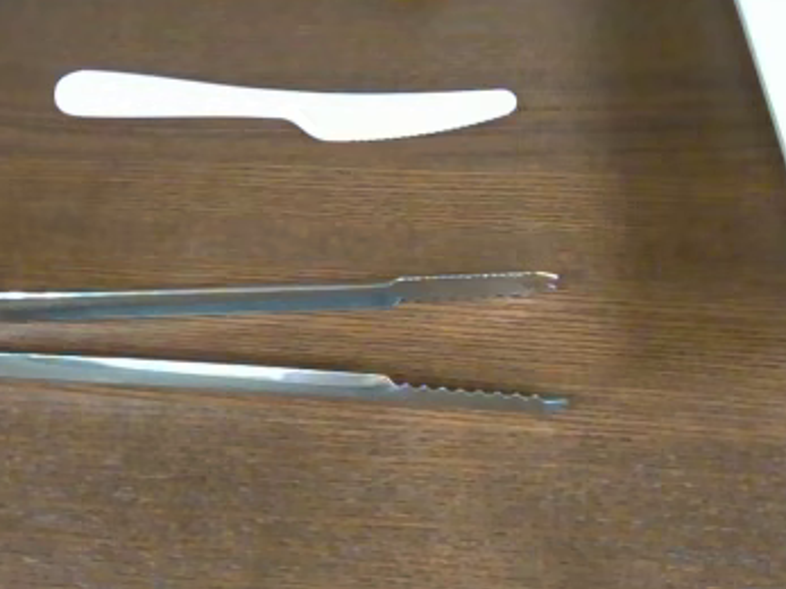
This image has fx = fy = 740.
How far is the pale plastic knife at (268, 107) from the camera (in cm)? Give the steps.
Physical size ≈ 17.1 cm
Endpoints: (55, 98), (494, 118)
Size in pixels = √((494 − 55)² + (118 − 98)²) = 439 px
Depth = focal length × physical size ÷ size in pixels = 740 × 17.1 ÷ 439 = 28.8 cm
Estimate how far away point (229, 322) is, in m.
0.233
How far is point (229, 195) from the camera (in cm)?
25.6
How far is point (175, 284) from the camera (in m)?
0.241
